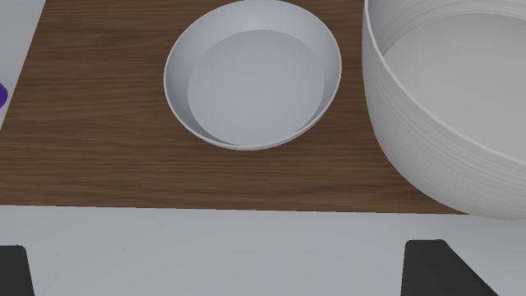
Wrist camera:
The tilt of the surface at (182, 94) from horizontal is 55°.
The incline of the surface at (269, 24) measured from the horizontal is 54°.
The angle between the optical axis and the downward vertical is 26°.
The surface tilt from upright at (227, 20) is 27°.
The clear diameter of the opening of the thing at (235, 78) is 130 mm.
